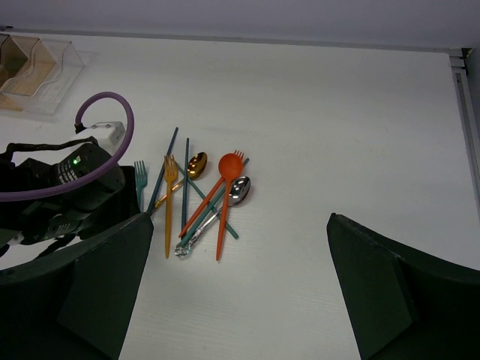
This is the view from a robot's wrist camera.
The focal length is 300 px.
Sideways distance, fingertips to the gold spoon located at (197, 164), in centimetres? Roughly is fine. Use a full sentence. To be in line with the gold spoon located at (197, 164), the fingertips should slide 7 cm left.
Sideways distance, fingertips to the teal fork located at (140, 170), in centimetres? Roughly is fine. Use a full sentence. To be in line with the teal fork located at (140, 170), the fingertips should slide 18 cm left.
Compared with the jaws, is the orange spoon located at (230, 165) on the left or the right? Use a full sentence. In the photo, the orange spoon located at (230, 165) is found to the left of the gripper.
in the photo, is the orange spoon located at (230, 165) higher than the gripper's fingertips Yes.
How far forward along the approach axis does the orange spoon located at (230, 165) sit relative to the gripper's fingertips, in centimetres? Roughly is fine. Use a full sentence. Along where the gripper points, the separation between its tips and the orange spoon located at (230, 165) is 26 cm.
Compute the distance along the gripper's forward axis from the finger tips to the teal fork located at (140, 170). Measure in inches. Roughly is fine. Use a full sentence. The forward offset of the teal fork located at (140, 170) from the gripper's fingertips along the gripper's axis is 11 in.
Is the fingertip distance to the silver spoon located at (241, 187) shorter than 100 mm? no
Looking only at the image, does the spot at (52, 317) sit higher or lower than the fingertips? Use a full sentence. In the image, the spot at (52, 317) appears lower than the fingertips.
